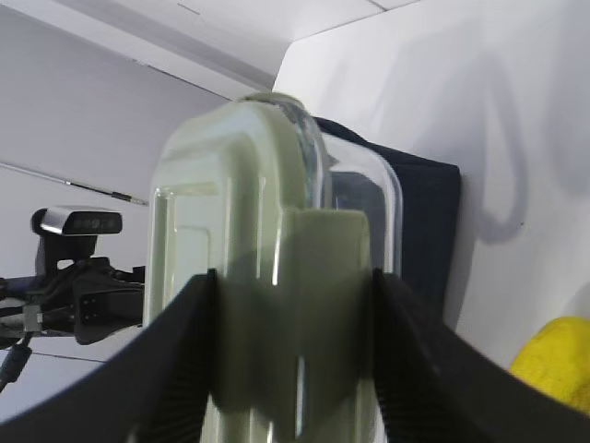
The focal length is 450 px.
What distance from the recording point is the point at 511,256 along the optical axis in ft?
1.101

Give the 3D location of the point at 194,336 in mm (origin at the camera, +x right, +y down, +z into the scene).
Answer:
(-20, 26, 89)

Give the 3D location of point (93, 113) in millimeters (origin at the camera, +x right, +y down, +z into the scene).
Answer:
(-480, -217, 1073)

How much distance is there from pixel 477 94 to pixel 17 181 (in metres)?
0.991

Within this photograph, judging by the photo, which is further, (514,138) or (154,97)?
(154,97)

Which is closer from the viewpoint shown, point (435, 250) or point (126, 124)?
point (435, 250)

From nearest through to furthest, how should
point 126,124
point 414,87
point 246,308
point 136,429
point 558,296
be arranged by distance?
point 136,429
point 246,308
point 558,296
point 414,87
point 126,124

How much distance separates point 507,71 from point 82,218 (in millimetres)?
376

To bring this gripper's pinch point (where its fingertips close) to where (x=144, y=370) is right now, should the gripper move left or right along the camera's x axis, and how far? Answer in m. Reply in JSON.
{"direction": "left", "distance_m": 0.024}

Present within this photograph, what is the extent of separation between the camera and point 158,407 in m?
0.065

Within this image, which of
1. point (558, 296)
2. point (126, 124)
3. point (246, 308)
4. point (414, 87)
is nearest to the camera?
point (246, 308)

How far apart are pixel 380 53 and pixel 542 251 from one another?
1.188 feet

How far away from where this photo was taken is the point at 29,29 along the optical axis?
1020 millimetres

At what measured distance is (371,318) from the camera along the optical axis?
10.7 centimetres

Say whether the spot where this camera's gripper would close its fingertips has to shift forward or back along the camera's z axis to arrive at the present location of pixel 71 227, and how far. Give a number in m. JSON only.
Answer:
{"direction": "forward", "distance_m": 0.231}

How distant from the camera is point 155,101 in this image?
1.121 meters

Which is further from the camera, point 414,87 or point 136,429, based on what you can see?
point 414,87

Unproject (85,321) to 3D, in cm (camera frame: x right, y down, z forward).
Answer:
(-15.1, 8.3, 32.5)

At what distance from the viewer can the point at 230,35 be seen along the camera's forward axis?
0.973 meters

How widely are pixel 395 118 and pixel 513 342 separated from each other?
282mm

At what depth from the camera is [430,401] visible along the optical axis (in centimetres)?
6.9

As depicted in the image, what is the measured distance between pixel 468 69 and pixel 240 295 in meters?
0.400

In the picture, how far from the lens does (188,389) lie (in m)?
0.084

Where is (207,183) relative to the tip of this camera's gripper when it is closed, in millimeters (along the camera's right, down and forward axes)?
(-24, -32, 8)

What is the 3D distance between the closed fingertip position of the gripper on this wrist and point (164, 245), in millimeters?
62

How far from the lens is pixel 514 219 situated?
1.126 ft

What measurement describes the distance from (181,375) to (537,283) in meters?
0.297
